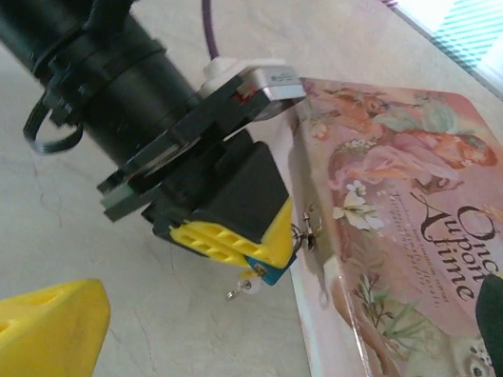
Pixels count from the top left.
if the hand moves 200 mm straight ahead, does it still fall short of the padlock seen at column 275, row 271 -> No.
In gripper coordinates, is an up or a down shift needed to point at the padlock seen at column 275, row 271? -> Down.
